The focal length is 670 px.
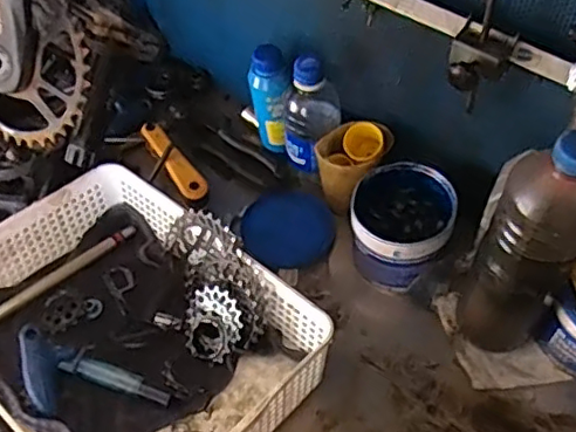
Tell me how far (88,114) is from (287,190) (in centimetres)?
27.3

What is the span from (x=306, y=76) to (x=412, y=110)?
0.117 meters

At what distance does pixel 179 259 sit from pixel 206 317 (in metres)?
0.073

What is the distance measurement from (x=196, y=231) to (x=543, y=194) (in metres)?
0.336

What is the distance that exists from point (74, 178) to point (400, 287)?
35.6 centimetres

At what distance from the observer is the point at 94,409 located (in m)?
0.608

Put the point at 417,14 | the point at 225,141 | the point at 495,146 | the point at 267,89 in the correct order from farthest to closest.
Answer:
the point at 225,141, the point at 267,89, the point at 495,146, the point at 417,14

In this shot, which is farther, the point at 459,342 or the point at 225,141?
the point at 225,141

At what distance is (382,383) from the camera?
2.120 ft

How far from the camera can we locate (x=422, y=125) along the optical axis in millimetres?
703

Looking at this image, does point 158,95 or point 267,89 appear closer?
point 267,89

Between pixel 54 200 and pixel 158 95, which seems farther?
pixel 158 95

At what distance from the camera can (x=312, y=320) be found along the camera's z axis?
603 mm

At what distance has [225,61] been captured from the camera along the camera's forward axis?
0.847m

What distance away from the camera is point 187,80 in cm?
87.2

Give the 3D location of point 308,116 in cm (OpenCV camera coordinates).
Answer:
(2.2, -10.4, 71.0)

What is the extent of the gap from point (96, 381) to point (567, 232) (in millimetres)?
424

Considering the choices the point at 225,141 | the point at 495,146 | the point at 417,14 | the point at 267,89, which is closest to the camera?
the point at 417,14

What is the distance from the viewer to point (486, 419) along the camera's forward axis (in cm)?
61.4

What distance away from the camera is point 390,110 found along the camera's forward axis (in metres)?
0.716

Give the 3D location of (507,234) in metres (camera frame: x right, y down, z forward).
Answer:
(0.171, 0.015, 0.524)

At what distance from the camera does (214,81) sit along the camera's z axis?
0.880 metres

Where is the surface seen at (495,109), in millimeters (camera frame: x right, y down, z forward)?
(191, -98, 622)
